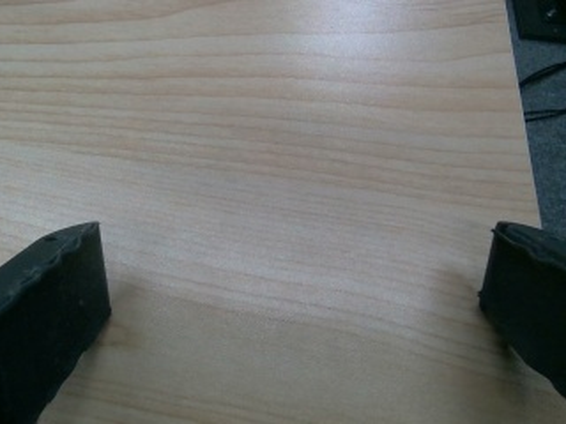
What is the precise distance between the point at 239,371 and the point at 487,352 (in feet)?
0.194

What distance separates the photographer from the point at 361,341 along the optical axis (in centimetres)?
9.4

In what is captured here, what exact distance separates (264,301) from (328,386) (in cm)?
2.4

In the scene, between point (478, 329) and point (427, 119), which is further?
point (427, 119)

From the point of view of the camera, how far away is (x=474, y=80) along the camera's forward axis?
13.3 cm

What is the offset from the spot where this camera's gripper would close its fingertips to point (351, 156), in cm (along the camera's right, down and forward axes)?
(1.8, -2.3, 0.5)

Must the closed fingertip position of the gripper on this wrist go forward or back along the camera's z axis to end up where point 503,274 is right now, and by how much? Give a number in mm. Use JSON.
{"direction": "back", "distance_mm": 33}

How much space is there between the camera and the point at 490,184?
0.115m

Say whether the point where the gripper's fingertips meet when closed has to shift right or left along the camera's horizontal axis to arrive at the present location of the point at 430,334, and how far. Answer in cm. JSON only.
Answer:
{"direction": "right", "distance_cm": 3.3}

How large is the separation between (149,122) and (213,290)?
0.193ft

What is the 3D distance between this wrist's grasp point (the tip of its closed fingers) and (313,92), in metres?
0.049

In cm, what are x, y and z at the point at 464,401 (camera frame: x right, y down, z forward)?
(4.1, 4.3, 8.9)

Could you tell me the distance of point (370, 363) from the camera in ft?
0.301

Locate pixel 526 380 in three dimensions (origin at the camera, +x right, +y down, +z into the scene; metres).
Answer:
(0.053, 0.037, 0.086)

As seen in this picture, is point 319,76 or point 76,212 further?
point 319,76

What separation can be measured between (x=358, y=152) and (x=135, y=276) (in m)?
0.073

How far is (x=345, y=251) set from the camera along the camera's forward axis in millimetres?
104

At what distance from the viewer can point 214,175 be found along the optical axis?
0.112 meters

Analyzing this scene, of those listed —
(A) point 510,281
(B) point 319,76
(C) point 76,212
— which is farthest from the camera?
(B) point 319,76

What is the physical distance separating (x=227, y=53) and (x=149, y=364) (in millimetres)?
103

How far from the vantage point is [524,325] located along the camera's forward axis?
2.97 inches

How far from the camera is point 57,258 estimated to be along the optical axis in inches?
2.54

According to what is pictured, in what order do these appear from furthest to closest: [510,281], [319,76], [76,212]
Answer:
[319,76]
[76,212]
[510,281]

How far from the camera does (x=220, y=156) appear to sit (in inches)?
4.54

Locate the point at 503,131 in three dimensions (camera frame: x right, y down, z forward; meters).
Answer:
(0.069, -0.025, 0.123)

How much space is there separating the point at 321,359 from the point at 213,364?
25 millimetres

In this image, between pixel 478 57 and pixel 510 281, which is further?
pixel 478 57
